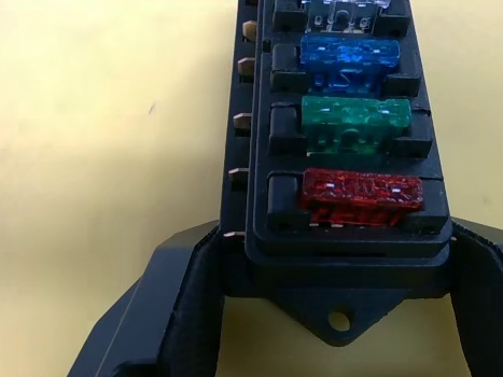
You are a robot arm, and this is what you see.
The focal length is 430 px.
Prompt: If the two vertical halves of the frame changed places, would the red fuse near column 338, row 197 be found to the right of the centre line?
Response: no

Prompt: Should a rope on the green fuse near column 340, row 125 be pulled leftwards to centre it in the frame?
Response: yes

